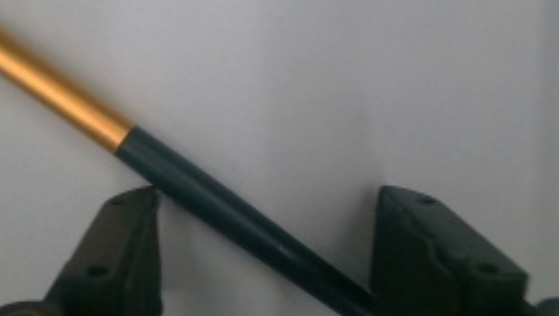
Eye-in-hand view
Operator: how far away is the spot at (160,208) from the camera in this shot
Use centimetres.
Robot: Roughly 10.5 cm
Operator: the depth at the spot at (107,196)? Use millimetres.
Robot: Roughly 103 mm
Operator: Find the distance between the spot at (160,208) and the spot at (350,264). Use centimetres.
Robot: Roughly 4.1 cm
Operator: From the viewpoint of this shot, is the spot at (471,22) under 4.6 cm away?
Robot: No
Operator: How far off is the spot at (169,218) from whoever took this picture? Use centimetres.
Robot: Roughly 10.5 cm
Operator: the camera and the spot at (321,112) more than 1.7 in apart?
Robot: Yes
